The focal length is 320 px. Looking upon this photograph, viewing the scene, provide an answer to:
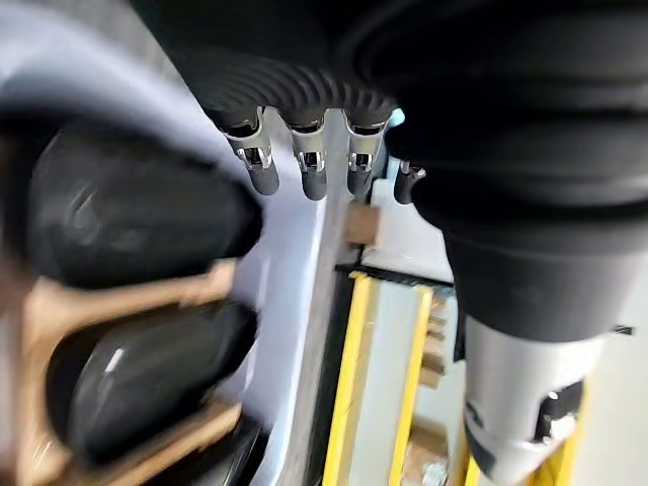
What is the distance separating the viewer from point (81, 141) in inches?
9.89

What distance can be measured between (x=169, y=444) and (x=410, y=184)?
42.9 centimetres

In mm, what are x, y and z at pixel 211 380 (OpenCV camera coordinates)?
(-167, 166, 447)

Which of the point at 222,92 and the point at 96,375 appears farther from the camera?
the point at 96,375

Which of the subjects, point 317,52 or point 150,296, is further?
point 150,296

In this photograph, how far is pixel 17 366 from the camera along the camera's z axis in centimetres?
25.2

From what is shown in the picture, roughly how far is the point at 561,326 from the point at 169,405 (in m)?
0.435

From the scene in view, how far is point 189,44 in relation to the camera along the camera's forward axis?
0.075 meters

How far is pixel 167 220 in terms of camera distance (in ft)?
1.121

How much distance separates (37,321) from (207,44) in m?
0.290

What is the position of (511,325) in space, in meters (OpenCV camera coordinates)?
(0.042, 0.015, 0.073)

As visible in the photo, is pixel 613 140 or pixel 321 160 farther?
pixel 321 160

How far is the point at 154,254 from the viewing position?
336 mm

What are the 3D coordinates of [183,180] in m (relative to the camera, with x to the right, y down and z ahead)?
(-0.161, -0.089, 0.349)

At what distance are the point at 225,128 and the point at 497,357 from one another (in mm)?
119

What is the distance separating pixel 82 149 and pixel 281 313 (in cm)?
34.8

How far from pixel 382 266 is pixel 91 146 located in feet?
4.430

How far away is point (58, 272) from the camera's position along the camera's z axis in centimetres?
25.8

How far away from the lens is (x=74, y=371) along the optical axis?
0.886 feet

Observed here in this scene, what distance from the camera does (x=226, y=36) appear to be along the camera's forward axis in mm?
71

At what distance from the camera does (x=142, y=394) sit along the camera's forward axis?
346 millimetres

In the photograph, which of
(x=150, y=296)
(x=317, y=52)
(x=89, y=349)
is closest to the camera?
(x=317, y=52)

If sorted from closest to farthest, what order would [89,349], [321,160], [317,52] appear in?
[317,52] < [321,160] < [89,349]
